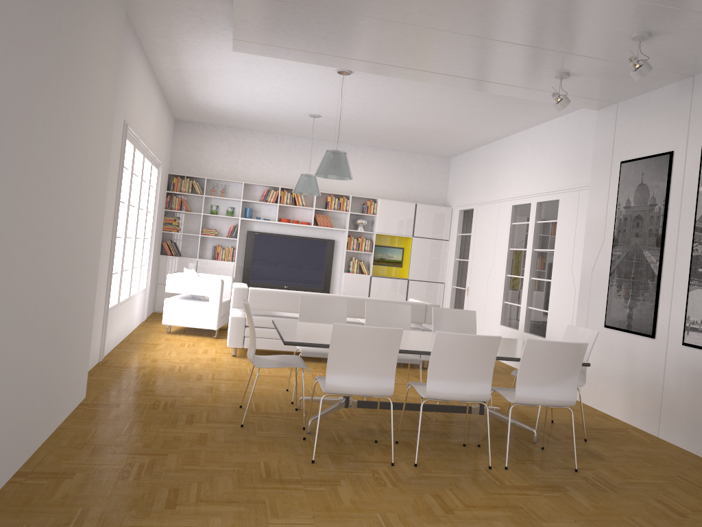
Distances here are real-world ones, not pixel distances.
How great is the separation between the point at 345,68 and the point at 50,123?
12.2 ft

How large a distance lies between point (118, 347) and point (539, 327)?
17.7 ft

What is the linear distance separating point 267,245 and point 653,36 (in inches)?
308

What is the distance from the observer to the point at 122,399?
4.99 metres

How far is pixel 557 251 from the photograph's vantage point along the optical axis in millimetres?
7892

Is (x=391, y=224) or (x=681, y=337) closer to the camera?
(x=681, y=337)

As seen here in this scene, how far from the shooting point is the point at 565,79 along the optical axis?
19.8ft

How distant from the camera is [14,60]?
2.72m

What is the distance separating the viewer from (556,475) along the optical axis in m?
4.20

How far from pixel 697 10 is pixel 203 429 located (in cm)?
460

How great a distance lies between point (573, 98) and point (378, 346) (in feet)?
13.7

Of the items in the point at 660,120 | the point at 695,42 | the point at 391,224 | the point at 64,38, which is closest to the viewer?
the point at 64,38

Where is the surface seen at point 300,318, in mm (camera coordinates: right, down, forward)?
(-487, 656, 5869)

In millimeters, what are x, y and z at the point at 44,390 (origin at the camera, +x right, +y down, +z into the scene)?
(-1885, 859, 3734)

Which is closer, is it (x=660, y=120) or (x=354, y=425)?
(x=354, y=425)

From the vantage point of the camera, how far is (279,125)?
10735 millimetres

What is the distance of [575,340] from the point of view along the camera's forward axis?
5.49 m

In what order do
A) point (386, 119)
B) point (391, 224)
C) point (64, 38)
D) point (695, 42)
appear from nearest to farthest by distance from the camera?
point (64, 38) < point (695, 42) < point (386, 119) < point (391, 224)

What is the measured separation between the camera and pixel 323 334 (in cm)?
483

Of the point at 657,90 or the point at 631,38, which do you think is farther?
the point at 657,90

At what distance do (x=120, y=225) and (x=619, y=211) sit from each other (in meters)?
5.52

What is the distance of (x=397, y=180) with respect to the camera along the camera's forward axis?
12.0m

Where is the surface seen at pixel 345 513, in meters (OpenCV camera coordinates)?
(-0.03, 1.40, 3.25)
